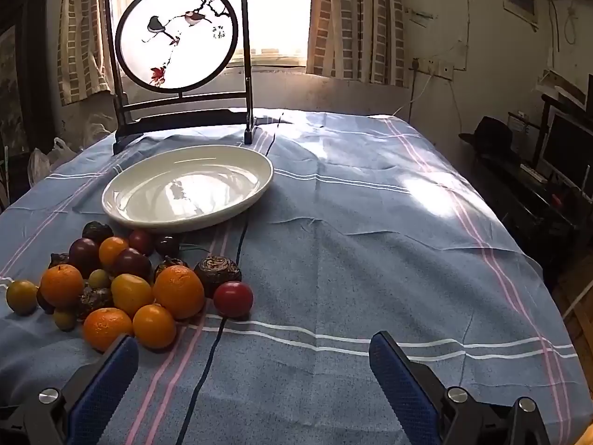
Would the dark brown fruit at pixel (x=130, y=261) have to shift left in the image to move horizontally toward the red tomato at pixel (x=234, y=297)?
No
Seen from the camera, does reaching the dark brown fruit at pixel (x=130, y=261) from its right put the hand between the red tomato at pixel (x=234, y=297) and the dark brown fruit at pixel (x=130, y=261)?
Yes
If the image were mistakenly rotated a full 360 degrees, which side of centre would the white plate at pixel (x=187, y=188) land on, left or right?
Left
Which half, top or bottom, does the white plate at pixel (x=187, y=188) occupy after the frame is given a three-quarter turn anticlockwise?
Top
